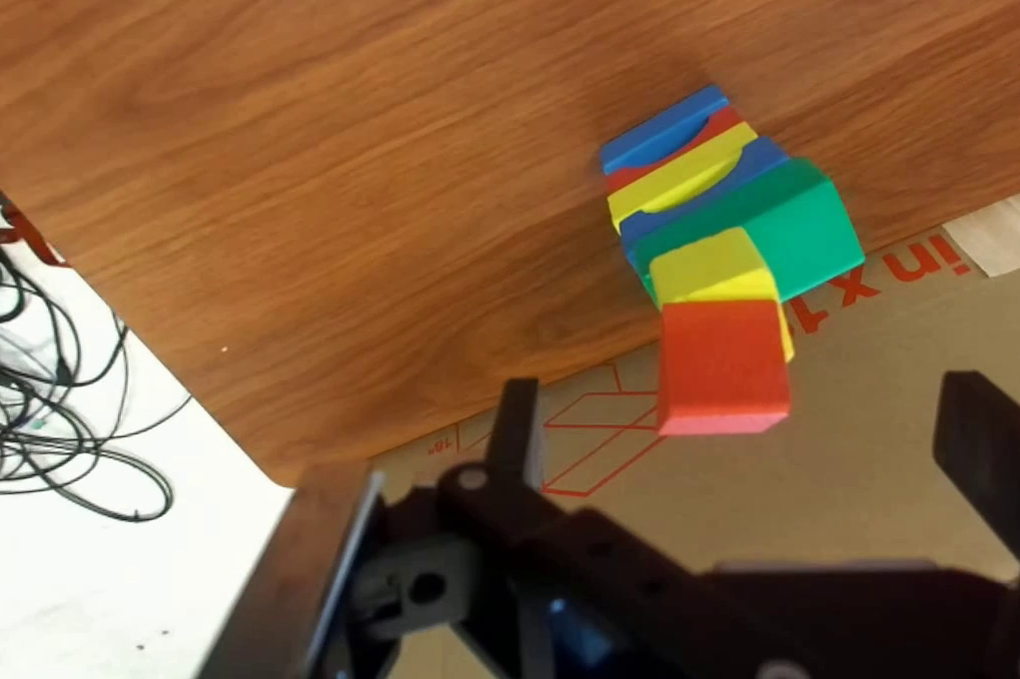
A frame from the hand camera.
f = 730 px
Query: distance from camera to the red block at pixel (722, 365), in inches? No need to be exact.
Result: 7 inches
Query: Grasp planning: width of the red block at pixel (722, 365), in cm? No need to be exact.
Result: 3 centimetres
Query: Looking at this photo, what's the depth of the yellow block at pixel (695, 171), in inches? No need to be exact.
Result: 11 inches
